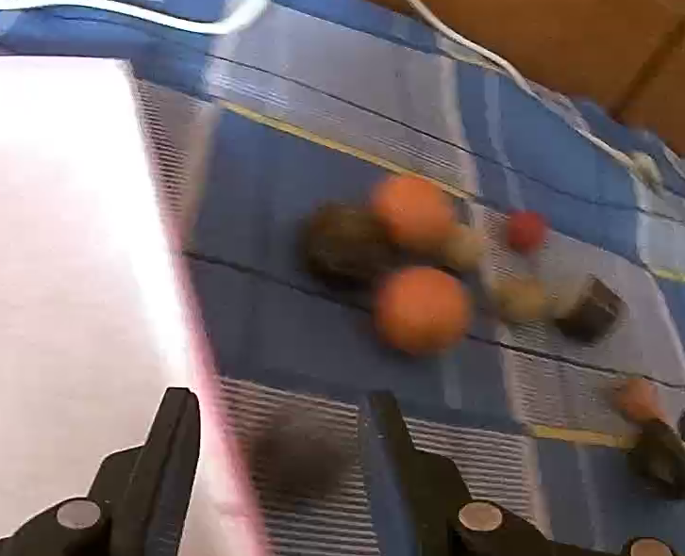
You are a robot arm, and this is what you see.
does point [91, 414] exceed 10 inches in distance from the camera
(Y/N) N
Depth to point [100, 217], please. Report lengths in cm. 22 centimetres or so.
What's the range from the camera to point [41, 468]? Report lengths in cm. 15 centimetres from the camera.
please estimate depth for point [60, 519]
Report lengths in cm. It's 7 centimetres away.
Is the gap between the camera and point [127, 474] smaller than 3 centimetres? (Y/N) N
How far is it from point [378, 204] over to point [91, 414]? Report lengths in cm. I'd say 16 centimetres.
